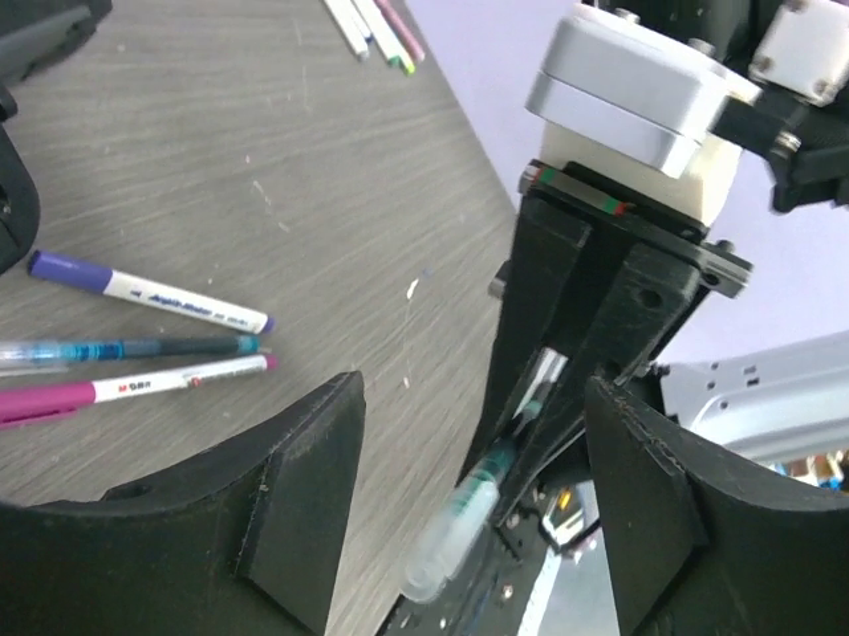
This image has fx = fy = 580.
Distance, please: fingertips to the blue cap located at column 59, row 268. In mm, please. 224
